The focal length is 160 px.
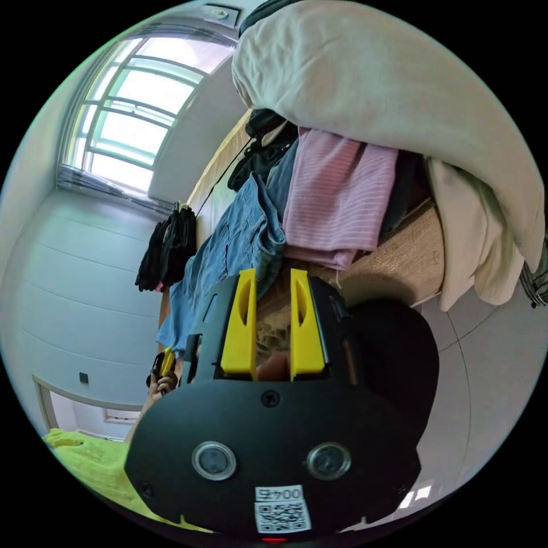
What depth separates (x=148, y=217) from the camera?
2314 millimetres

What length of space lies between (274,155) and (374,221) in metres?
0.413

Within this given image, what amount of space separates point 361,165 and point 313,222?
9.6cm

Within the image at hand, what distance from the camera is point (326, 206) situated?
0.619 ft

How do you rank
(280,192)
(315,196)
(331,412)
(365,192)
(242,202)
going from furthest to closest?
(242,202) > (280,192) > (315,196) > (365,192) > (331,412)

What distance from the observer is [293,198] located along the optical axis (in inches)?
8.73

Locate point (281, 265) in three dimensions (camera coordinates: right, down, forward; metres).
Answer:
(0.009, -0.024, 0.268)

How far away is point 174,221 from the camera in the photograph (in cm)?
79.9

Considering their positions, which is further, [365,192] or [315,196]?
[315,196]

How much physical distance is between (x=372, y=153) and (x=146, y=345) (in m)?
2.441

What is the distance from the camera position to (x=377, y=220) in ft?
0.379

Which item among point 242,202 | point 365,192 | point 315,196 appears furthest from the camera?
point 242,202

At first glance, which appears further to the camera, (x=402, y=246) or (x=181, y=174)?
(x=181, y=174)

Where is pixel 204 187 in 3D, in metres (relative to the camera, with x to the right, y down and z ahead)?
(-0.582, -0.751, 1.105)

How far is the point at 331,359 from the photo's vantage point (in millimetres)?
62

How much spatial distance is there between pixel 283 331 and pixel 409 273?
23.2 cm

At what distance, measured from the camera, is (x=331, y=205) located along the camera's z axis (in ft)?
0.603

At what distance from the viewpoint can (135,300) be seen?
166.6 cm

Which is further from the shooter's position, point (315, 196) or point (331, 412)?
point (315, 196)

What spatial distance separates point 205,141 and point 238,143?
1581 mm

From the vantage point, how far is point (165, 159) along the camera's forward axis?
1675mm

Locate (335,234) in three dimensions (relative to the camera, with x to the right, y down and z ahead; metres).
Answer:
(0.067, -0.050, 0.168)

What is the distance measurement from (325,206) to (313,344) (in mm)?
180
